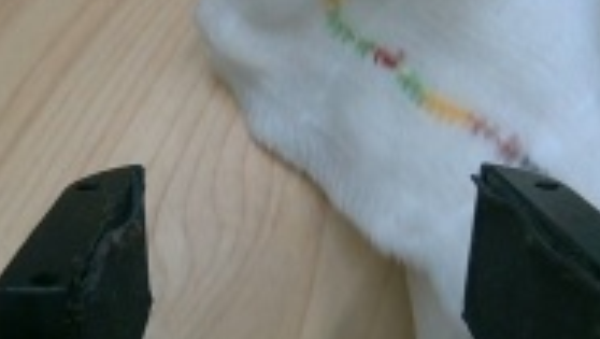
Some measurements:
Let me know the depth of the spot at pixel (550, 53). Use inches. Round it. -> 6 in.
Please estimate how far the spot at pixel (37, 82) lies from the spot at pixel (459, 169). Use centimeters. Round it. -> My estimate is 11 cm.
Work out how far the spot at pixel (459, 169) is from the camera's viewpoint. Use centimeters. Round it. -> Looks like 14 cm.
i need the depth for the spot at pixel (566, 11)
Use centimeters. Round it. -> Roughly 15 cm.
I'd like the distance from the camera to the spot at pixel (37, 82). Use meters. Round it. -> Depth: 0.19 m.
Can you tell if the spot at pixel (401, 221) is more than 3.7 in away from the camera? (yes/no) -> Yes.
